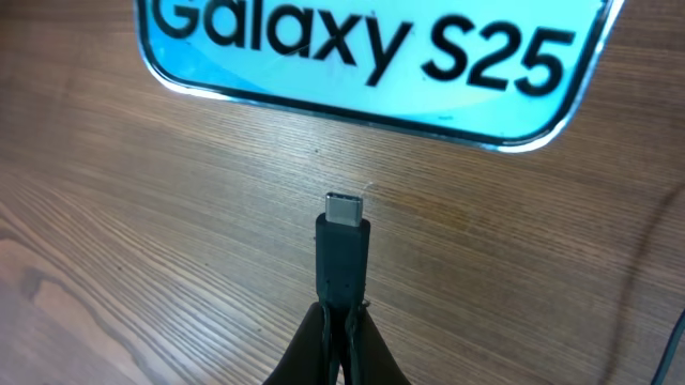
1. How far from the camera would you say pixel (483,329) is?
0.25 m
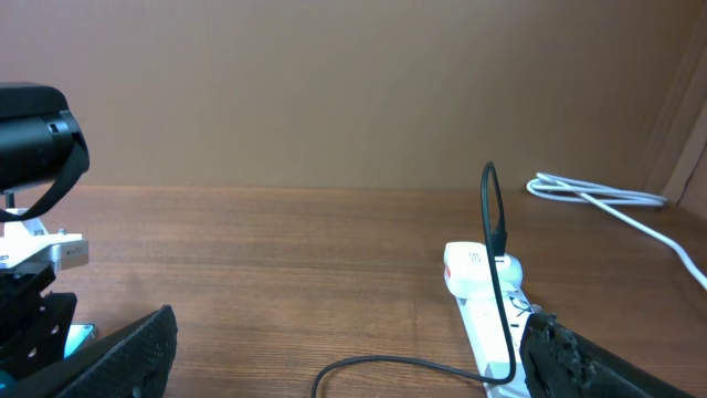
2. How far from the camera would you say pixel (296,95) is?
0.58 m
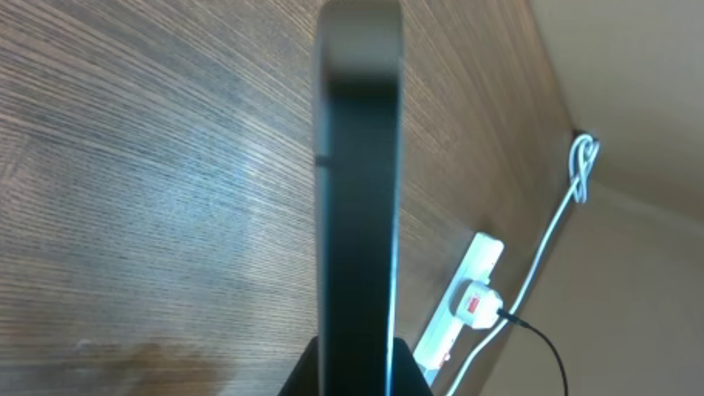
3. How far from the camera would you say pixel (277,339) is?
0.38 m
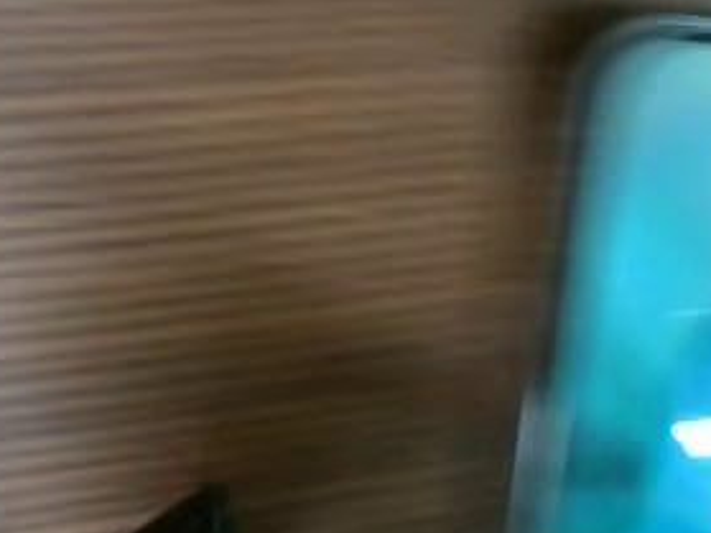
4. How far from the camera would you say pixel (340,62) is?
0.08 m
